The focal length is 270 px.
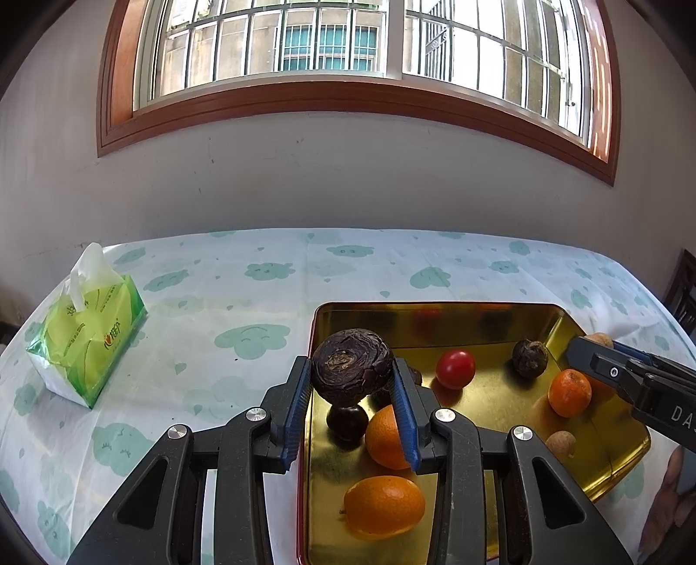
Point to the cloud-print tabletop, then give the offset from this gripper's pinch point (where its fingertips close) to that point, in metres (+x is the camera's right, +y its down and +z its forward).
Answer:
(244,304), offset (-0.111, -0.024, 0.136)

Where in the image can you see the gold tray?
(605,474)

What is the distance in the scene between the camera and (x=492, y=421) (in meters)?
0.161

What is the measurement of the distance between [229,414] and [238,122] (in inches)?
20.95

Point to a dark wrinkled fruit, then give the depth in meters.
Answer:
(351, 373), 0.107 meters

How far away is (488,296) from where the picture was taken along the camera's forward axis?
303 millimetres

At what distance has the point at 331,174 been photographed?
0.508m

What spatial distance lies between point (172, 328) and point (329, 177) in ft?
1.376

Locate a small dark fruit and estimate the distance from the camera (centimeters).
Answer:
[347,423], 14.4 centimeters

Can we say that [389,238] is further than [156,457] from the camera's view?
Yes

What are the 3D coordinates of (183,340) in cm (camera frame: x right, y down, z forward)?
(-15.7, 4.3, 21.5)

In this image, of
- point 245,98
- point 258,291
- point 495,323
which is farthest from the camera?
point 245,98

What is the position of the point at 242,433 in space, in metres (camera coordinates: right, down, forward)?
(-0.032, 0.042, 0.068)

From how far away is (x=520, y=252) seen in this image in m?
0.435

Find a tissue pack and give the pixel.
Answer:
[87,333]

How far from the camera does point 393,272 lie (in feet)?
1.111

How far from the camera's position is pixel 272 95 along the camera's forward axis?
1.315 feet

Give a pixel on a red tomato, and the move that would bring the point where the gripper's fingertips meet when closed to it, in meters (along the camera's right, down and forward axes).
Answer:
[456, 368], offset (0.076, 0.019, 0.046)

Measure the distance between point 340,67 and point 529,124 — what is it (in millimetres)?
511

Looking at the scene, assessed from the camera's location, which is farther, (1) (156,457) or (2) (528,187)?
(2) (528,187)

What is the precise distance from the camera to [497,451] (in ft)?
0.204

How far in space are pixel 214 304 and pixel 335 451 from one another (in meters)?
0.201

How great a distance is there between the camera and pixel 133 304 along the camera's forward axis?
20.8 cm
